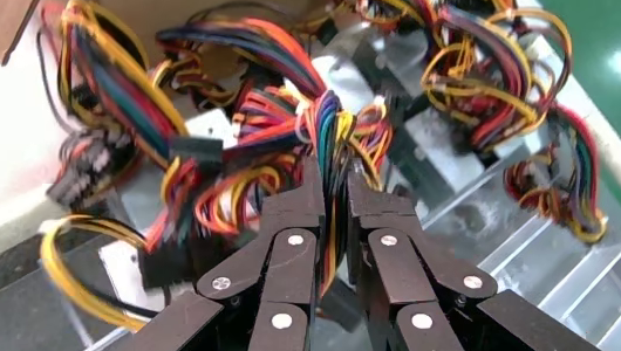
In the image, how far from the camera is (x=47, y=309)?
0.392 metres

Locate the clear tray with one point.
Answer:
(619, 283)

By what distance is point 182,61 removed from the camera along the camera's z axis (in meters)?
0.363

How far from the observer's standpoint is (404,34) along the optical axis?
0.390m

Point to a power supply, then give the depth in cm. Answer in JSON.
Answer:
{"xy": [437, 136], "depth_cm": 36.9}

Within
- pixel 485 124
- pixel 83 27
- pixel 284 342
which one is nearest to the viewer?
pixel 284 342

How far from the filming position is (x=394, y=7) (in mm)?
363

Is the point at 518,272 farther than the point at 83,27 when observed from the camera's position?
Yes

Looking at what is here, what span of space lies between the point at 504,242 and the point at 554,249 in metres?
0.061

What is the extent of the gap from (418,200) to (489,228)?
192mm

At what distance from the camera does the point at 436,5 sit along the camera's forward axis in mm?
351

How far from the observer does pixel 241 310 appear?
0.329 ft

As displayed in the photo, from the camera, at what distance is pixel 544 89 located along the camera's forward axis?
35.2cm

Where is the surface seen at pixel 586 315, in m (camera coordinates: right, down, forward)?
(0.278, 0.142, 0.521)

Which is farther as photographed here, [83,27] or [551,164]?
[551,164]

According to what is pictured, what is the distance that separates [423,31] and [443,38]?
4.5 cm

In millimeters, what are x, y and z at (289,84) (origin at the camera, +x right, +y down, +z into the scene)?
(-13, -58, 328)

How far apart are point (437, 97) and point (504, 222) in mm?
220

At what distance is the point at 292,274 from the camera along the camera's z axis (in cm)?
10.3
